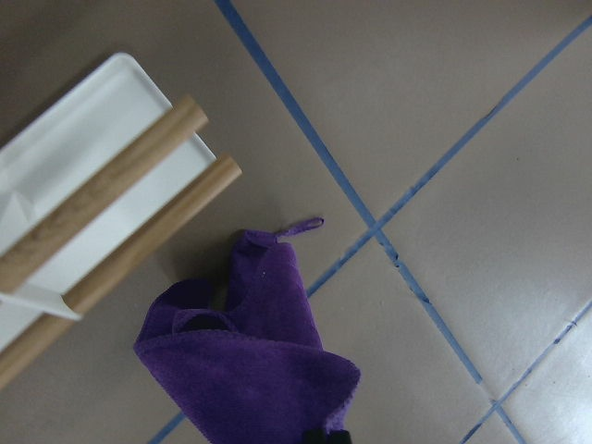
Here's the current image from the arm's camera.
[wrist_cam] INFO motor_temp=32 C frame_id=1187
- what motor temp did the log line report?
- 32 C
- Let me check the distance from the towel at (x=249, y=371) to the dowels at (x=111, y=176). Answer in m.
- About 0.116 m
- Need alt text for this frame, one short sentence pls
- A purple cloth lies on a tiled surface with blue lines, next to a white object with wooden rods.
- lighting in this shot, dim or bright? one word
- Dim
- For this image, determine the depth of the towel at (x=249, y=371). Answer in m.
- About 0.217 m
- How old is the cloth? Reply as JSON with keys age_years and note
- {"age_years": null, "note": "can't tell the cloth's age from a photo"}
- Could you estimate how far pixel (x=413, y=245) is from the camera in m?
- About 0.469 m
